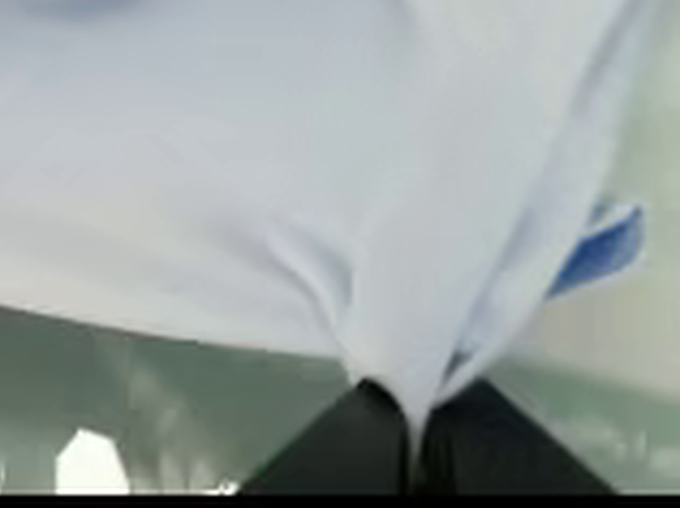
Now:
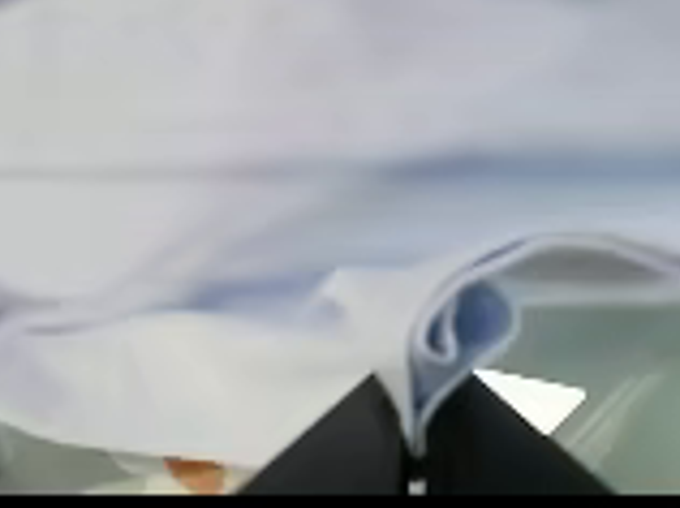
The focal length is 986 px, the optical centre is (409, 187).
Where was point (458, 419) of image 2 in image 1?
on the gripper
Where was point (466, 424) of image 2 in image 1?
on the gripper
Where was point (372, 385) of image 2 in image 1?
on the gripper
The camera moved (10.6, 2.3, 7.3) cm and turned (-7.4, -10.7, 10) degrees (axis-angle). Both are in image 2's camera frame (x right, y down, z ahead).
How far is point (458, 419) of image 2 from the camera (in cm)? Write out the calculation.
Match in image 1: it moves with the camera, so can't triangulate
Depth ≈ 15.7 cm
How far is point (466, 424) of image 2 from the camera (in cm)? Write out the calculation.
Match in image 1: it moves with the camera, so can't triangulate
Depth ≈ 15.5 cm
